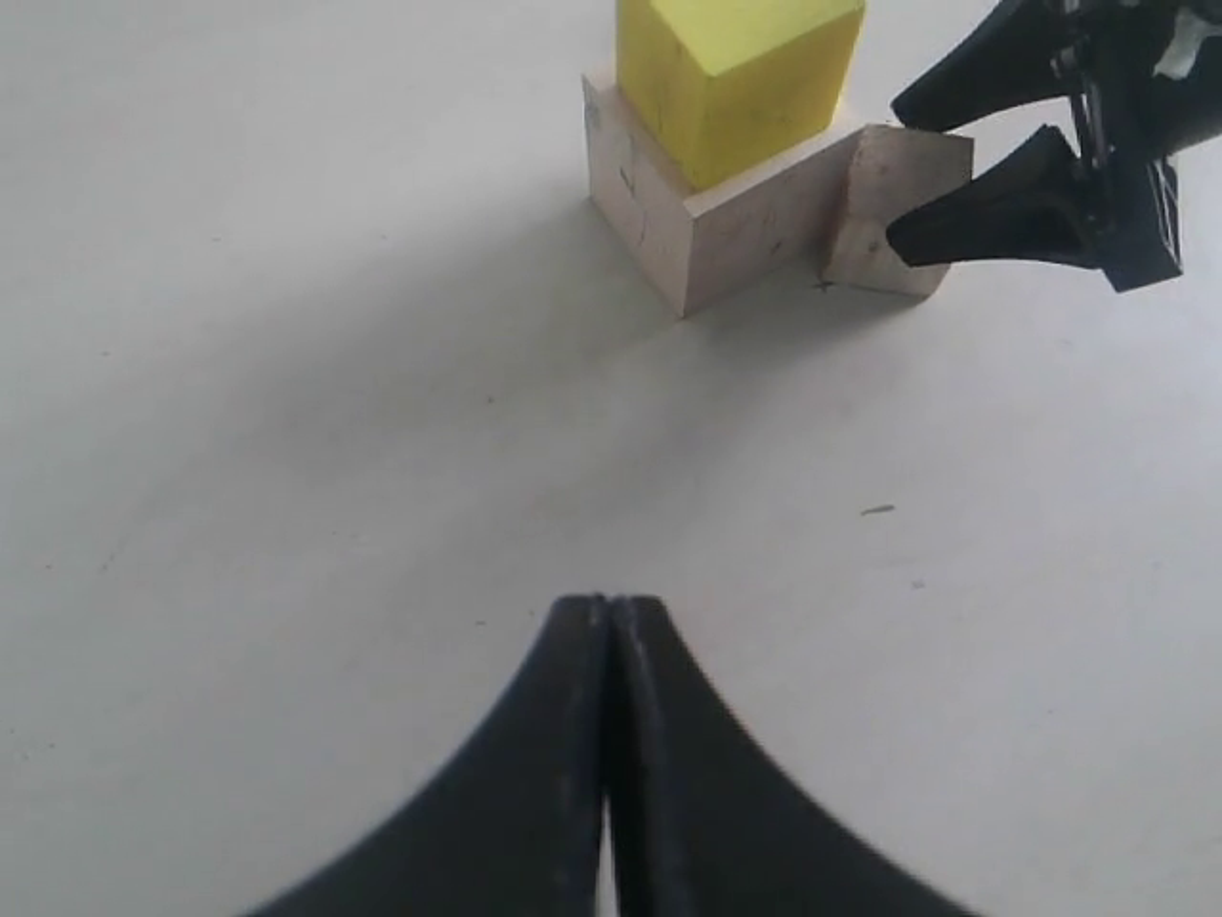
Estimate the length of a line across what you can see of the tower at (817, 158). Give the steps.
Actual size ≈ 15.7 cm
Endpoints: (589, 158), (970, 158)
Size in the image = 970 − 589 = 381 px
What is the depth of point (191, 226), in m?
0.441
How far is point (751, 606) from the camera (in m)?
0.364
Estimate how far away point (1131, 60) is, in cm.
28.6
